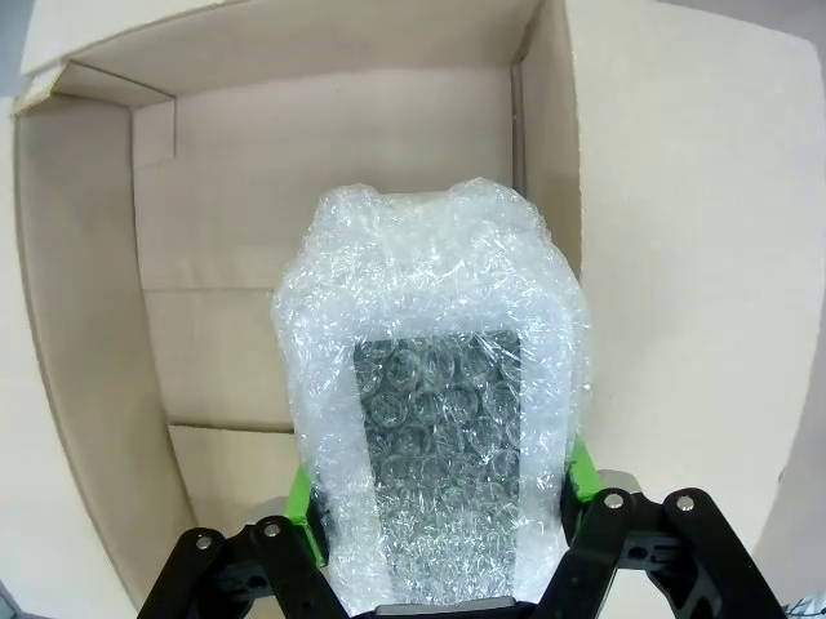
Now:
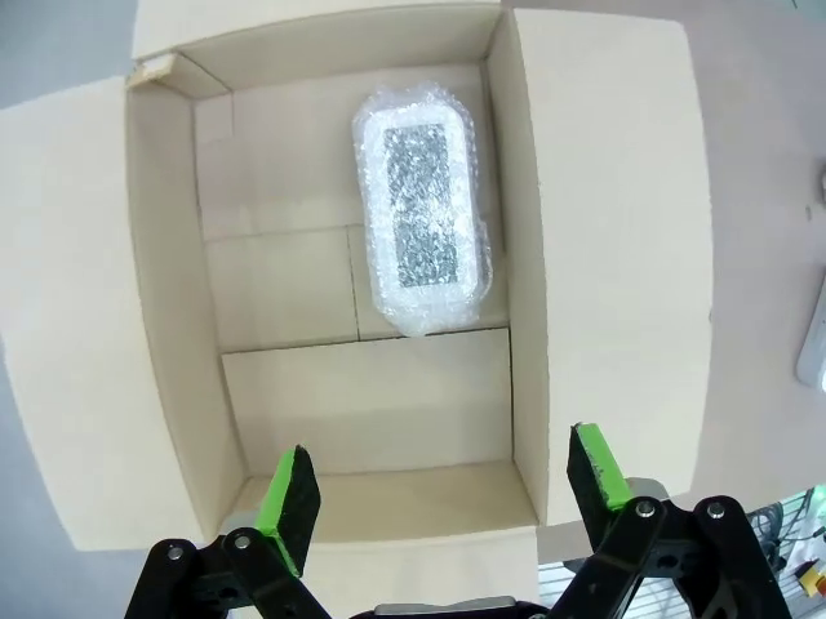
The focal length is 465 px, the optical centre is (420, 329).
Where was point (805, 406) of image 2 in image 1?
out of view
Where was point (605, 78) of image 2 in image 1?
[710, 120]
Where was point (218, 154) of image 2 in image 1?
[158, 180]
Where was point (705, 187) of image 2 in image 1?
[822, 307]
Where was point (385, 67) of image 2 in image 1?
[375, 67]
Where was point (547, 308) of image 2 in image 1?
hidden
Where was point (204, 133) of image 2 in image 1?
[142, 152]
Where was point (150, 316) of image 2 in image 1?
[60, 407]
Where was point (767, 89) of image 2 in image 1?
out of view
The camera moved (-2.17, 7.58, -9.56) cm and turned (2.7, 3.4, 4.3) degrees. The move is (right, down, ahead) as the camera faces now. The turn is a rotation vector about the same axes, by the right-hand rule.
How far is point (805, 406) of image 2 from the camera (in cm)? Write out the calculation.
Same point in image 1: out of view, so can't triangulate
Depth ~ 37.6 cm
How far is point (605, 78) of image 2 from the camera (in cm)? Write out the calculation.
Same point in image 1: (710, 120)
Lens distortion: too large to triangulate
Depth ~ 23.8 cm
